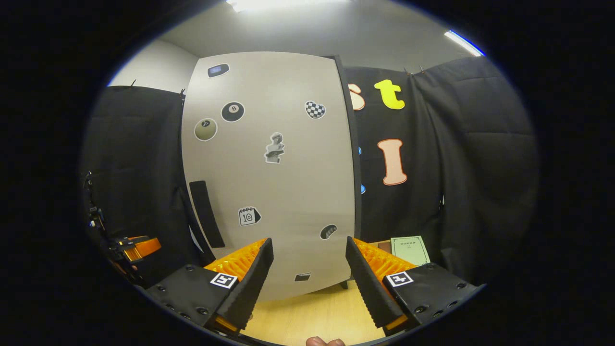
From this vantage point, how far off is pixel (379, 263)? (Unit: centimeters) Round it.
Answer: About 9 centimeters.
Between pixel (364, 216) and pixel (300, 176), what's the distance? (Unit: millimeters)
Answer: About 682 millimeters.
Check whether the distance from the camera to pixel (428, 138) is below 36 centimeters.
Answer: No.
